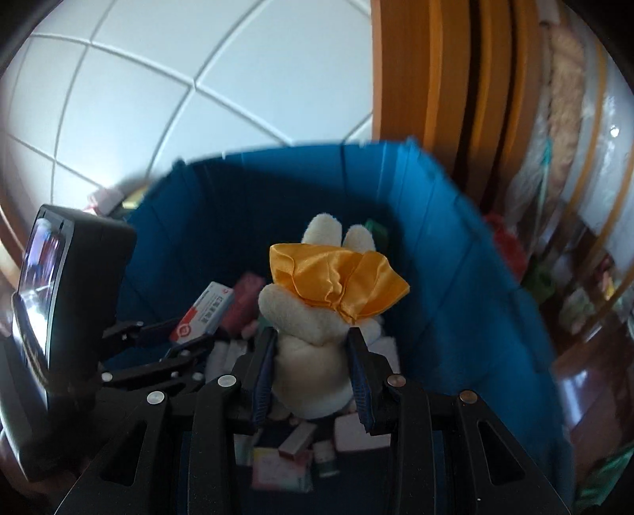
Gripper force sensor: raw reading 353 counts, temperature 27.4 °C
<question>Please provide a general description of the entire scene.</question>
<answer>The photograph shows a black gripper positioned above an open blue container holding a pale plush toy with an orange satin bow, together with several small boxes and other items. White tiles with a diagonal grid of lines appear at the upper left, and curved-looking wooden slats stand behind the container. Cluttered, partly blurred items are visible at the right.</answer>
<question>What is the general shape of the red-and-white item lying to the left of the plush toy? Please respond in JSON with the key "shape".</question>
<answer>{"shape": "rectangular box"}</answer>
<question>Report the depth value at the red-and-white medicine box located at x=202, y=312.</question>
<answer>~182 millimeters</answer>
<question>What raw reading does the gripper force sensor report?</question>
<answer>The gripper force sensor reports a raw reading of 353 counts.</answer>
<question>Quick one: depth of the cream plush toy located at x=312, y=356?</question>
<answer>~103 millimeters</answer>
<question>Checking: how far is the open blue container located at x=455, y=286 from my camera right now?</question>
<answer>~225 millimeters</answer>
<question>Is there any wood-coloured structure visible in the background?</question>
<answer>Yes, there is.</answer>
